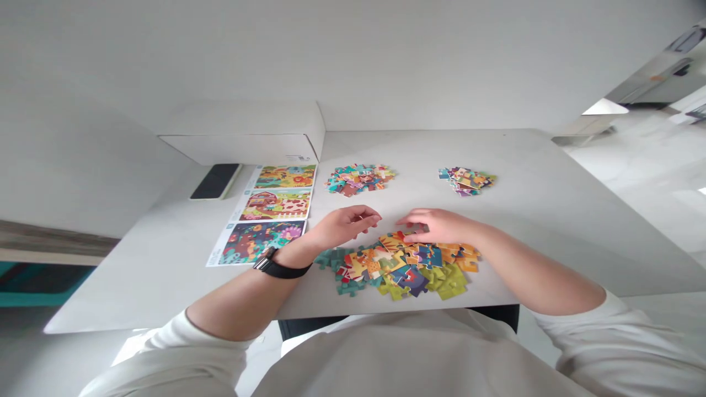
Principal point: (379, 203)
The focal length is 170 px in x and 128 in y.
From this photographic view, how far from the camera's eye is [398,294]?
12.35 inches

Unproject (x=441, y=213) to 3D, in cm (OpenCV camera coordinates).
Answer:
(11.8, 2.5, 32.9)

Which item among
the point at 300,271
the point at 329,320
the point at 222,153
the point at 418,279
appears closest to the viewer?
the point at 300,271

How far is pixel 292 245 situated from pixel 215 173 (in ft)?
1.469

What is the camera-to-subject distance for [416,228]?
1.299ft

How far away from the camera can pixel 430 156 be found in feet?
1.919

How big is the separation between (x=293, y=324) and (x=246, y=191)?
1.511 feet

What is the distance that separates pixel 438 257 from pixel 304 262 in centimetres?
24.4

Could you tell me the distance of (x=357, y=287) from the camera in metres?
0.324

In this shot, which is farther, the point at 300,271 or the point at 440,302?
the point at 440,302

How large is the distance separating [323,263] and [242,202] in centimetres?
30.6

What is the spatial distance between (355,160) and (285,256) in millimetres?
413

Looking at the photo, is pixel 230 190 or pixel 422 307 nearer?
pixel 422 307

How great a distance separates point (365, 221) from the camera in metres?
0.310

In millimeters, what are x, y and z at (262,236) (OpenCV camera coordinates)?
(-260, 98, 386)

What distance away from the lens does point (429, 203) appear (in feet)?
1.460

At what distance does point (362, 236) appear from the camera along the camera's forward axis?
0.386 metres

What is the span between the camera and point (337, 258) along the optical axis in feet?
1.160

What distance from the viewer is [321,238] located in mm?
277

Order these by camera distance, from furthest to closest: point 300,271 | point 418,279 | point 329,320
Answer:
point 329,320 > point 418,279 > point 300,271

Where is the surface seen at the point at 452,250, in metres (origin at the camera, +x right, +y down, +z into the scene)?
(0.153, 0.131, 0.363)

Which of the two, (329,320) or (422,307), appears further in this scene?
(329,320)

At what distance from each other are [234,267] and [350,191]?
32.5 centimetres
